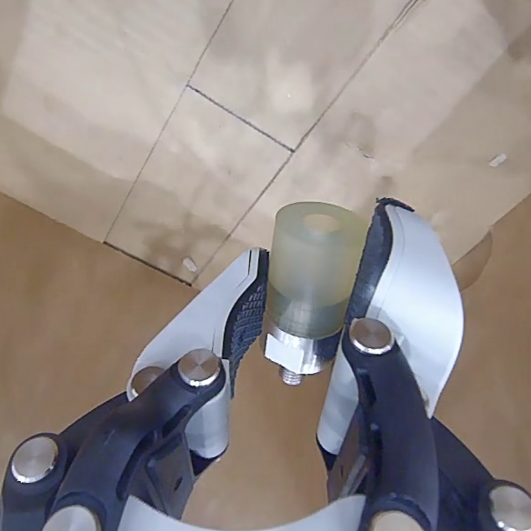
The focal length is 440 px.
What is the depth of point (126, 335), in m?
0.224
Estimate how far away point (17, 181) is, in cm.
23.8
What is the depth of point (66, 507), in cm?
5.6
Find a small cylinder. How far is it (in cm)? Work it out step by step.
Location: (306, 255)
Endpoints: (296, 378), (324, 203)
Apparent size = √((324 - 296)² + (378 - 203)²) = 177 px
True size ≈ 4.6 cm
Distance from the camera = focal length × true size / apparent size = 440 × 4.6 / 177 = 11.4 cm
